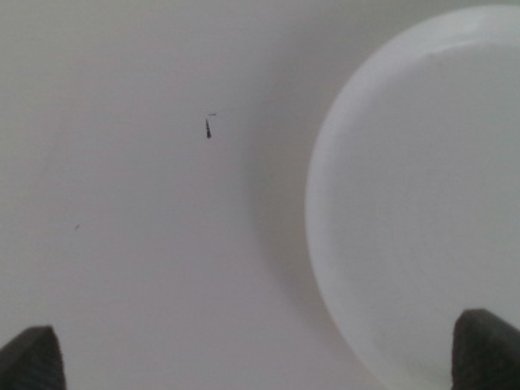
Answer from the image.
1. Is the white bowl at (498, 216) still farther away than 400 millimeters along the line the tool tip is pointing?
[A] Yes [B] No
B
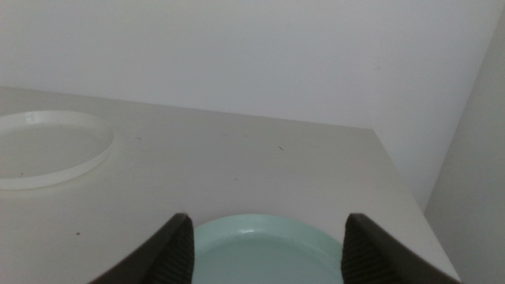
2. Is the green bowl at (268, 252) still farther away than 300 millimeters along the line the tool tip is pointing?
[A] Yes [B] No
B
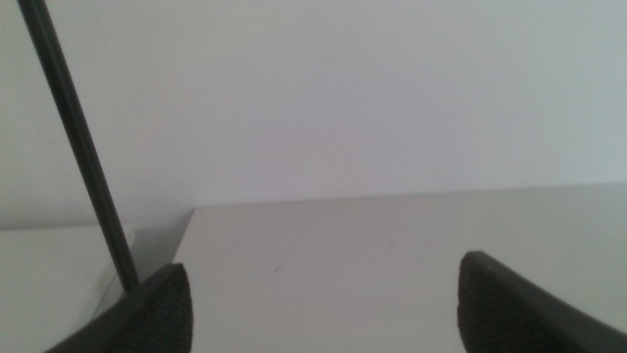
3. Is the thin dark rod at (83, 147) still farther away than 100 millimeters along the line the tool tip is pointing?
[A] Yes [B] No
A
